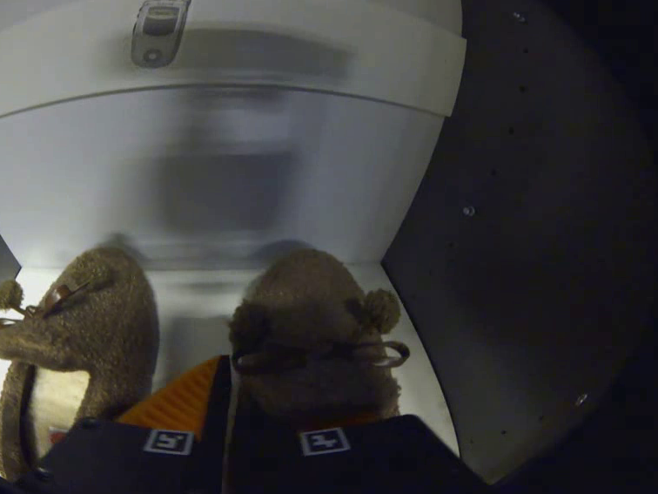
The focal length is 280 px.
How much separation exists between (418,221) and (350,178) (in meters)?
0.069

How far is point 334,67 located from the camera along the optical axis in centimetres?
12.5

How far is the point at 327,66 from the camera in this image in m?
0.124

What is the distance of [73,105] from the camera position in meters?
0.087

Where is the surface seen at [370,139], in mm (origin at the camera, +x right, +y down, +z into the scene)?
(29, -75, 166)

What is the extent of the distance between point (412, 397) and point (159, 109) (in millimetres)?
249

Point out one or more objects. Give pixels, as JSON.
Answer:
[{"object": "shoe cabinet", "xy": [501, 200]}]

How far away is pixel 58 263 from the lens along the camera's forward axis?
6.11 inches

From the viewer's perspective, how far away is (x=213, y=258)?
20.2 cm

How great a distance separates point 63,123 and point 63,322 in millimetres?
126

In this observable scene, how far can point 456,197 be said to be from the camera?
0.176m

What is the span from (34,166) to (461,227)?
28.0cm

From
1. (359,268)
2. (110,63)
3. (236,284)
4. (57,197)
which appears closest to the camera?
(110,63)

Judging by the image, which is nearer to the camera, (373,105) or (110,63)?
(110,63)

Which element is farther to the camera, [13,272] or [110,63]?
[13,272]

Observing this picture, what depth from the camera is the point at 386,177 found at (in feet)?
0.633

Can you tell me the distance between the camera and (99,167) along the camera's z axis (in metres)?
0.121

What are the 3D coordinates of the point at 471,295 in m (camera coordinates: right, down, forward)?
(0.094, 0.035, 0.167)
